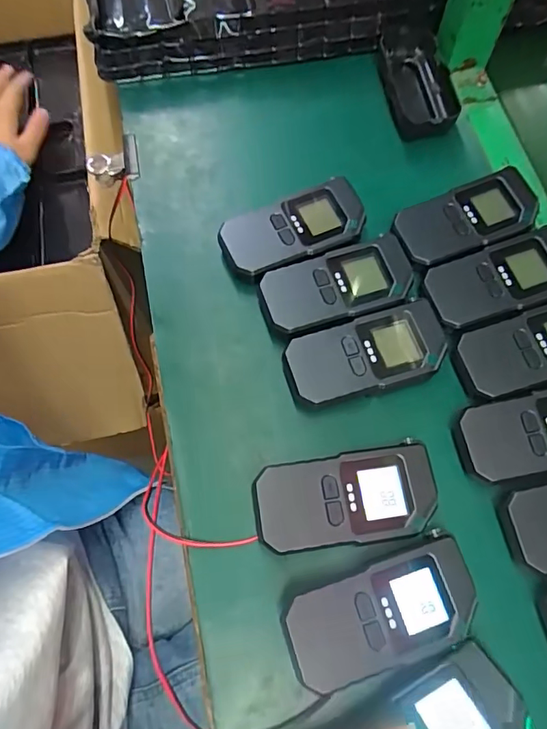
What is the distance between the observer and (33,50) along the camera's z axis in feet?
2.067

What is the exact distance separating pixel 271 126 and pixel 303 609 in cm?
39.3

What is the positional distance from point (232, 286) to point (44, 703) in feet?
0.987

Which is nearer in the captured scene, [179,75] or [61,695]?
[61,695]

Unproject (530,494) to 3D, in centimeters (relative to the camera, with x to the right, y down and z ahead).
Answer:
(16.6, 8.4, 30.6)

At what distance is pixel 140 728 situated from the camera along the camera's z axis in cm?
37.4

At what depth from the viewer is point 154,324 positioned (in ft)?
1.197

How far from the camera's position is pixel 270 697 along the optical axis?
0.916ft

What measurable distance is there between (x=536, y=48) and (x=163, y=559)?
64.6 centimetres

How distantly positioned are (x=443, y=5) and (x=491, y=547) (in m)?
0.477

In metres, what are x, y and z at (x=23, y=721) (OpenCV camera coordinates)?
(-0.141, 0.202, 0.266)

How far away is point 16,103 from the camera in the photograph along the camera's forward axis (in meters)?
0.587

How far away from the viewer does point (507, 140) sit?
0.493m

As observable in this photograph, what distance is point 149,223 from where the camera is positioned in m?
0.403

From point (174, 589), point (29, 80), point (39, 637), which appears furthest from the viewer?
point (29, 80)

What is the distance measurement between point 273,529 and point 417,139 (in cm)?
35.5

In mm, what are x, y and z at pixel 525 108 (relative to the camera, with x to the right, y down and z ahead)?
(274, -278, 530)

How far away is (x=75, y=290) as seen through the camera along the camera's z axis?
46.6 centimetres

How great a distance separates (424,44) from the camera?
1.513 ft

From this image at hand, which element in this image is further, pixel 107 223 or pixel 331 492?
pixel 107 223

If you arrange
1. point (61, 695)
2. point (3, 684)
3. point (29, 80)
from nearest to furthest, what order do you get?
1. point (3, 684)
2. point (61, 695)
3. point (29, 80)

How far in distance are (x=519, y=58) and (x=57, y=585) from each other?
2.180 feet

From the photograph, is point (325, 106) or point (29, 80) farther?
point (29, 80)
